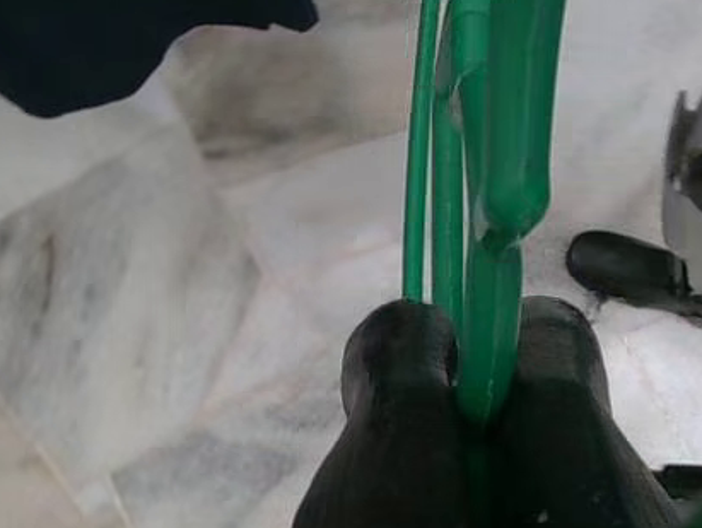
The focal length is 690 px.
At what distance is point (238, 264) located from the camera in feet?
2.480

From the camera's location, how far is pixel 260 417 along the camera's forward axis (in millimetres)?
711

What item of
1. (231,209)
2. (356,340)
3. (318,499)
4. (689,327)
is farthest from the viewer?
(231,209)

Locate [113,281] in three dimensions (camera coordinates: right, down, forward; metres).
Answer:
(-0.258, 0.020, 0.774)

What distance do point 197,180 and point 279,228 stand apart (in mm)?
111

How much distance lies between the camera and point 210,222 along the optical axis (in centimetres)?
77.2

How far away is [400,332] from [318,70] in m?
0.751

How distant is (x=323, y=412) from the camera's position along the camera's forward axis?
70.3cm

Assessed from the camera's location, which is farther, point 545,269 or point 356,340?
point 545,269

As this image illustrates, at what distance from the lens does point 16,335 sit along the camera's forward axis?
77.6 cm

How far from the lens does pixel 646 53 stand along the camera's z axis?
743mm

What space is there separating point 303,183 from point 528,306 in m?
0.687

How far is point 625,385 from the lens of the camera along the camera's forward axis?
65.3cm

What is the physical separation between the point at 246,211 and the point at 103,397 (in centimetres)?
25.0

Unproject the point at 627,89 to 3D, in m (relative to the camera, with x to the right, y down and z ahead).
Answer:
(0.301, -0.189, 0.735)

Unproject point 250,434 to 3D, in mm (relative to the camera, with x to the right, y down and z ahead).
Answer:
(-103, 177, 709)

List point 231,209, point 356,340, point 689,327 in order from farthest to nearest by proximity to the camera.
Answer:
1. point 231,209
2. point 689,327
3. point 356,340

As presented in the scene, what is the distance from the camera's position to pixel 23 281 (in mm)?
792

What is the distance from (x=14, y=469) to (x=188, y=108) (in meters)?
0.433

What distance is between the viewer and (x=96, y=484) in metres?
0.719

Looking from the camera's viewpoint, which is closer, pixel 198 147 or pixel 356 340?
pixel 356 340

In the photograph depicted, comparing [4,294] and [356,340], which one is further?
[4,294]

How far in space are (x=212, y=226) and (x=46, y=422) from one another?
0.890ft
